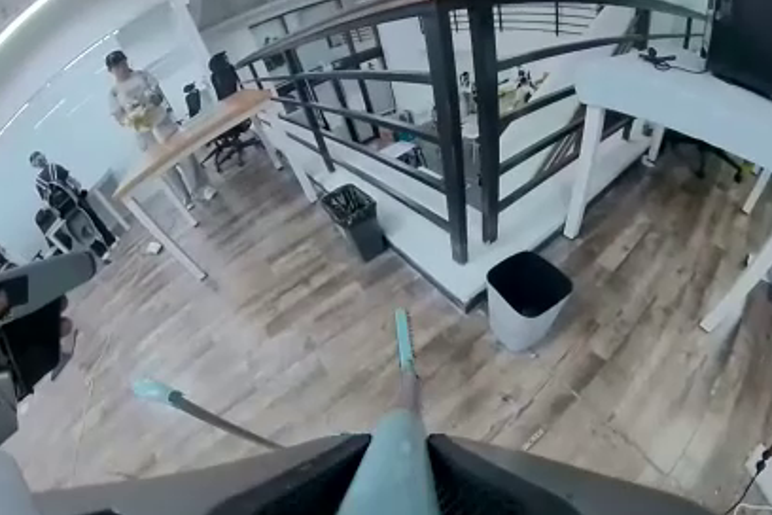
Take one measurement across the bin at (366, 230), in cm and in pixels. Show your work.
True size ≈ 36.1 cm
Edge pixels: (337, 190), (382, 248)
Size in the image = √((382 − 337)² + (248 − 190)²) = 73 px
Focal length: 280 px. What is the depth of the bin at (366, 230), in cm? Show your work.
Depth = focal length × true size / size in the image = 280 × 36.1 / 73 = 138.5 cm
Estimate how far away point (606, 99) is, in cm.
68.6
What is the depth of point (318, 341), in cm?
117.6
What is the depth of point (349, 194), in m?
1.318
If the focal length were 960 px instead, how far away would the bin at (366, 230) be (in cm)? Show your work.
Depth = focal length × true size / size in the image = 960 × 36.1 / 73 = 474.7 cm
